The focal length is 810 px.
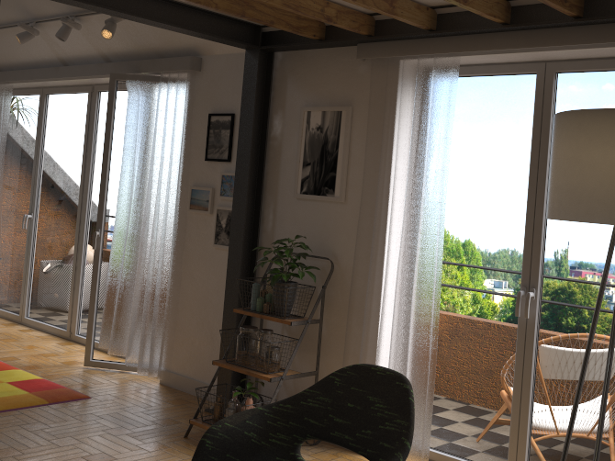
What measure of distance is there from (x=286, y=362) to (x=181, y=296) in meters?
1.13

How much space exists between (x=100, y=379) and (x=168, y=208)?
131 centimetres

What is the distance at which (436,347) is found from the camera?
4333 mm

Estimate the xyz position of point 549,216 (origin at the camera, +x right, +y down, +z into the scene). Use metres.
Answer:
(0.63, -0.04, 2.09)

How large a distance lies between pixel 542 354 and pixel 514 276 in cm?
43

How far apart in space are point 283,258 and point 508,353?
1443 mm

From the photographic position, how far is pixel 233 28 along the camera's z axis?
507 cm

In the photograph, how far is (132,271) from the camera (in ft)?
20.3

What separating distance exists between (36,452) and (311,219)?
1.98 m

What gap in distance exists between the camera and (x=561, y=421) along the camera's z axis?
13.5 ft

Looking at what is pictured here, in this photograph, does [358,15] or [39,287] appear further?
[39,287]

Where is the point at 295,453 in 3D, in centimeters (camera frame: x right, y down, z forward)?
(-4, 82, 309)

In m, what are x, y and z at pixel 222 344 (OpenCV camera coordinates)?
(-0.49, 0.67, 4.87)

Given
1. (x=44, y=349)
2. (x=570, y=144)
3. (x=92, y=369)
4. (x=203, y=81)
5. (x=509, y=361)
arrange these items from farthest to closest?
1. (x=44, y=349)
2. (x=92, y=369)
3. (x=203, y=81)
4. (x=509, y=361)
5. (x=570, y=144)

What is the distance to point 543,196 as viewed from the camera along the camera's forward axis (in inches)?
165

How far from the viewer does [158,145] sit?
6.09 metres

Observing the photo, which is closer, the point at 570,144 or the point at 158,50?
the point at 570,144

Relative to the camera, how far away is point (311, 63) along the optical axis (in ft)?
16.6

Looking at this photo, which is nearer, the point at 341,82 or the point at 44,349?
the point at 341,82

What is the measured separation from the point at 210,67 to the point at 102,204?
1.39 m

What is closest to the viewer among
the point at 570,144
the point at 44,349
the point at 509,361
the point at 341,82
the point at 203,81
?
the point at 570,144

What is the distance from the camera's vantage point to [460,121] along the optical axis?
457 centimetres

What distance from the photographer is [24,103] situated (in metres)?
8.13
